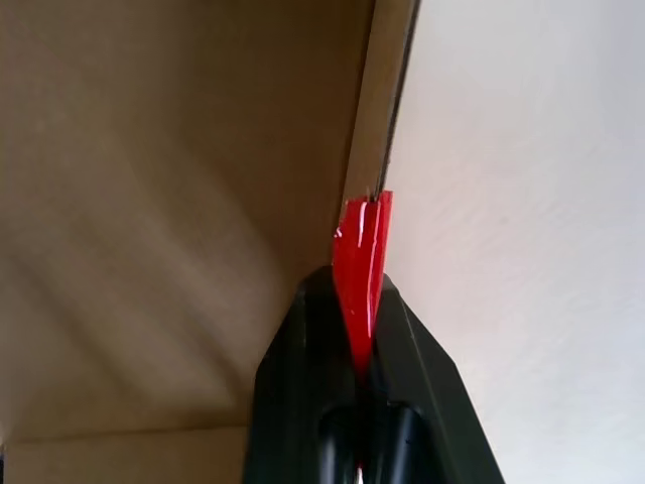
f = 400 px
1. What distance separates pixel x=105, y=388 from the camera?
13.2 cm
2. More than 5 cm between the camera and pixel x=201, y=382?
yes
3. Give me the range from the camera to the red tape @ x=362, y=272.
6.4 cm
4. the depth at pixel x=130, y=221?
12.0 cm
